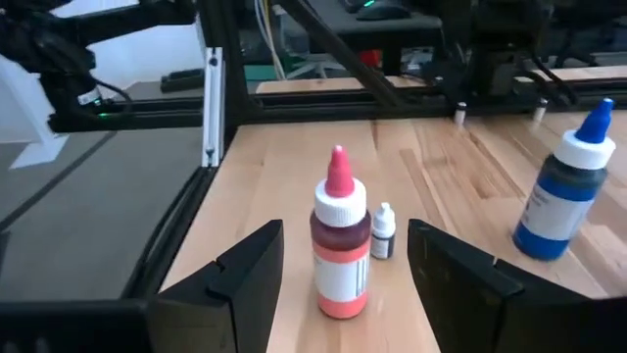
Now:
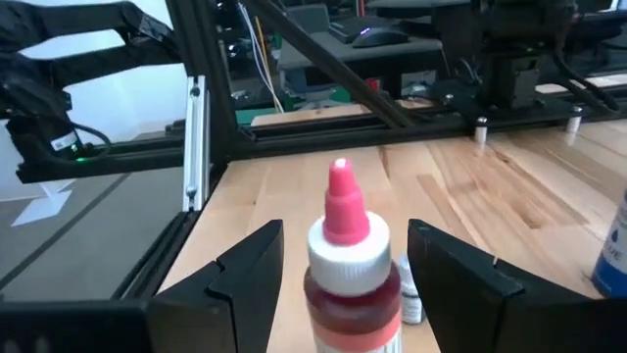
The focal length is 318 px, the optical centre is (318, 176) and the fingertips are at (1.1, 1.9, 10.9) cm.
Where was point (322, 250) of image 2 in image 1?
[324, 199]
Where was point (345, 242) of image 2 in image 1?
[339, 196]
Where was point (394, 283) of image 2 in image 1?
[366, 223]
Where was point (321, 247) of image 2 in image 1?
[323, 197]
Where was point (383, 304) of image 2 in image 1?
[358, 234]
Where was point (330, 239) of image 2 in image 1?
[329, 193]
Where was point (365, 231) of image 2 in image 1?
[351, 192]
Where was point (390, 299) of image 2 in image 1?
[363, 232]
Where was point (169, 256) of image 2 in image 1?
[194, 204]
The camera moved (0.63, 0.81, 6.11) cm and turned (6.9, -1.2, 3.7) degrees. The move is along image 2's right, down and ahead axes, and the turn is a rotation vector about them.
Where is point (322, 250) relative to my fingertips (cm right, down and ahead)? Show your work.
Match in image 1: (324, 199)
Lens distortion: small
Corrected for the turn = (324, 199) rotated by (-6.9, 1.2, -3.7) degrees = (334, 237)
Disparity in y = 237 - 250 = -13 px
Pixels from centre = 237 - 176 = 61 px
Depth = (focal length * move down - pixels from centre * move ahead) / disparity = (318 * 0.81 - 61 * 6.11) / (-13) = (257.58 - 372.71) / (-13) = -115.13 / (-13) = 8.9 cm
Right of the camera = (x - centre x) * depth / focal length = (322 - 318) * 8.9 / 318 = 0.1 cm
Down from the camera = (y - centre y) * depth / focal length = (250 - 176) * 8.9 / 318 = 2.1 cm
Offset = (right, down, depth) - fingertips = (0.1, 2.1, 8.9) - (1.1, 1.9, 10.9) = (-1.0, 0.2, -2.0) cm
If I closed now, would that point be between the fingertips? yes
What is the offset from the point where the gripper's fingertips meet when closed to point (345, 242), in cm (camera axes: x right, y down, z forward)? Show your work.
Match in image 1: (339, 196)
Lens distortion: small, but there's too little parallax to triangulate reliably
Depth by eye: about 9.5 cm
Right of the camera = (x - centre x) * depth / focal length = (345 - 318) * 9.5 / 318 = 0.8 cm
Down from the camera = (y - centre y) * depth / focal length = (242 - 176) * 9.5 / 318 = 2.0 cm
Offset = (right, down, depth) - fingertips = (0.8, 2.0, 9.5) - (1.1, 1.9, 10.9) = (-0.3, 0.1, -1.4) cm
If I closed now, would that point be between the fingertips? yes
